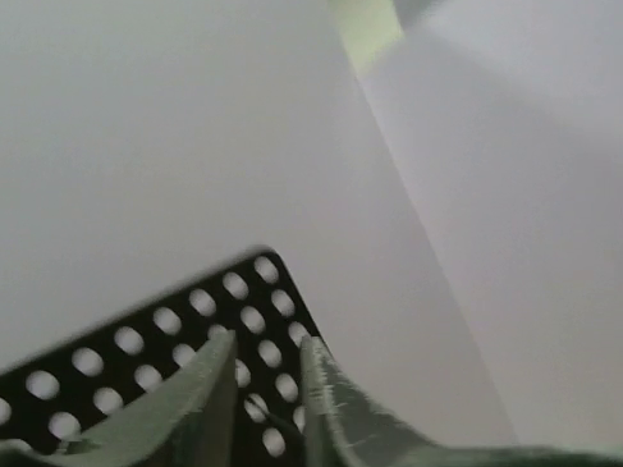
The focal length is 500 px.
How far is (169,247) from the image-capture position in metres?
0.643

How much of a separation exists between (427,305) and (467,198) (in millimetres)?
223

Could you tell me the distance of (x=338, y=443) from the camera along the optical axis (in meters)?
0.071

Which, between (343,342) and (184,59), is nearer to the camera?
(184,59)

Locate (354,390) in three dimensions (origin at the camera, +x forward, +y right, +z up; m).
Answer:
(0.098, 0.009, -0.031)

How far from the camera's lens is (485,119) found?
868 millimetres

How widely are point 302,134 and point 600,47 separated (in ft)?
1.444

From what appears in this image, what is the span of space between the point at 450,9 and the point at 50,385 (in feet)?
2.611

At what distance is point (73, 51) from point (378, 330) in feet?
2.152

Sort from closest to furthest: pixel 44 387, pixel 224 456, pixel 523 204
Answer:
pixel 224 456 → pixel 44 387 → pixel 523 204

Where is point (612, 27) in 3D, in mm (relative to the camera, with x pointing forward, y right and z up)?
(690, 400, 274)

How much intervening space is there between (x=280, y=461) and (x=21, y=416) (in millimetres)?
259

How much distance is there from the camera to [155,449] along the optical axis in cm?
6.7

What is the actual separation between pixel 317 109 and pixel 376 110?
7.91 inches

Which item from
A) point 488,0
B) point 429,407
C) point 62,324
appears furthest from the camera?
point 429,407

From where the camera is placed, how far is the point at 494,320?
101.9 cm

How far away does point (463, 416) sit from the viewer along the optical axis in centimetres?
101.2

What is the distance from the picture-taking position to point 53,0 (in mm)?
633

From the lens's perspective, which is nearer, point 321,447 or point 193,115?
point 321,447

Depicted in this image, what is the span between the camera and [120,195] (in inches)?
24.48

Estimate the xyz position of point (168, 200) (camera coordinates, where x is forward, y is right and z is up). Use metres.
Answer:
(0.658, -0.190, 0.044)

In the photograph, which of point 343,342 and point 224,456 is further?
point 343,342

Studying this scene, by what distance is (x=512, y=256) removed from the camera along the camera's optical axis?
934 millimetres
